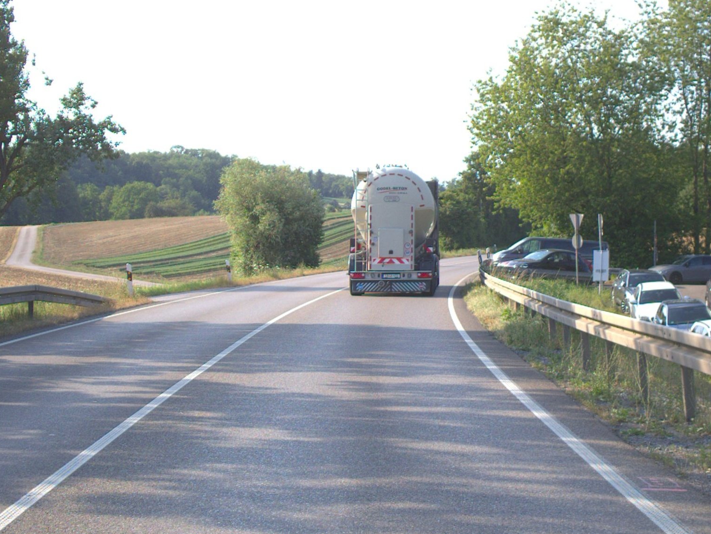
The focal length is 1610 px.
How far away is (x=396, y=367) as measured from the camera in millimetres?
19524

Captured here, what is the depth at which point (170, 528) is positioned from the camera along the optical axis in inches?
333

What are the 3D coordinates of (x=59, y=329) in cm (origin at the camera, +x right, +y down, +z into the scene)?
(-514, 107, 2783)

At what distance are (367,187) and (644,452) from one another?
35081mm

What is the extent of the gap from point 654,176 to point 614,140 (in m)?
3.48

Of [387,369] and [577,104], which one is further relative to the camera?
[577,104]

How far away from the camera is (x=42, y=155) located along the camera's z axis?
194 ft

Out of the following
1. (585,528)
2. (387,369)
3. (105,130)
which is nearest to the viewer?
(585,528)

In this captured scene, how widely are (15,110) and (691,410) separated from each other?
21247 mm

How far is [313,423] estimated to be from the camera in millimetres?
13566

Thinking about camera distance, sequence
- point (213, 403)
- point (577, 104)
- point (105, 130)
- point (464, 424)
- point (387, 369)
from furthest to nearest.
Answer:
1. point (577, 104)
2. point (105, 130)
3. point (387, 369)
4. point (213, 403)
5. point (464, 424)

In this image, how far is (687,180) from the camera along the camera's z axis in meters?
79.3

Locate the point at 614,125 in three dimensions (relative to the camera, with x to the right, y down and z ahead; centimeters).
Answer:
(1258, -685, 7823)

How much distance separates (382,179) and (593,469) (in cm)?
3590

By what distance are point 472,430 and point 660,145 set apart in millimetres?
65807

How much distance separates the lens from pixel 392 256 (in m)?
46.3

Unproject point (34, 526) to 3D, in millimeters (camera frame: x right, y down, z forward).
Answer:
(-1712, 1374, 8539)

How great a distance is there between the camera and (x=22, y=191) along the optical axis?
63712 millimetres

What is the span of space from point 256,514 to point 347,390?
738 centimetres

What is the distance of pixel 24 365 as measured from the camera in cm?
1976

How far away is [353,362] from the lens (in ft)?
65.3

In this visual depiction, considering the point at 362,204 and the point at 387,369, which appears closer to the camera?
the point at 387,369
